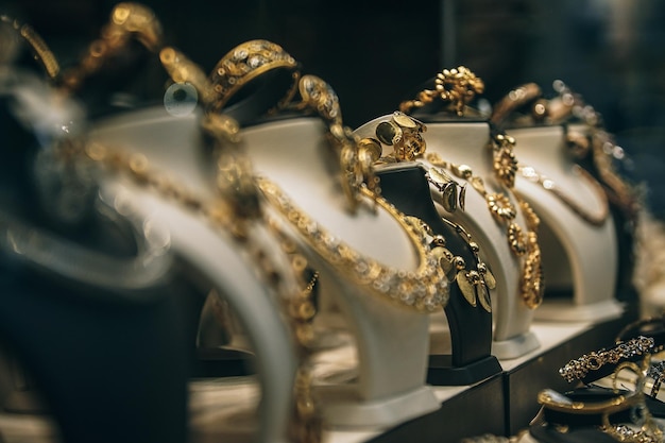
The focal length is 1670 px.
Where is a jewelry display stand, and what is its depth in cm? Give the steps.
Position in the image: (361, 309)
Edges: (291, 120), (406, 420)
Apparent size = sqrt((406 - 291)^2 + (420 - 120)^2) = 321 px
Actual size: about 20.9 cm
Depth = focal length * actual size / apparent size = 1670 * 20.9 / 321 = 108.7 cm
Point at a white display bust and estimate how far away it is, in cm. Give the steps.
Position in the image: (481, 226)
Edges: (443, 122), (526, 352)
Apparent size = sqrt((526 - 443)^2 + (352 - 122)^2) = 245 px
Actual size: about 19.6 cm
Depth = focal length * actual size / apparent size = 1670 * 19.6 / 245 = 133.6 cm
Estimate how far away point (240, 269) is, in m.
0.925
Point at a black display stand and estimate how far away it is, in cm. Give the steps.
Position in the image: (456, 309)
Edges: (405, 163), (477, 381)
Apparent size = sqrt((477 - 405)^2 + (381 - 163)^2) = 230 px
Actual size: about 16.9 cm
Depth = focal length * actual size / apparent size = 1670 * 16.9 / 230 = 122.7 cm
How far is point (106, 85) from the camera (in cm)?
94.0
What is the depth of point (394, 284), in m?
1.068
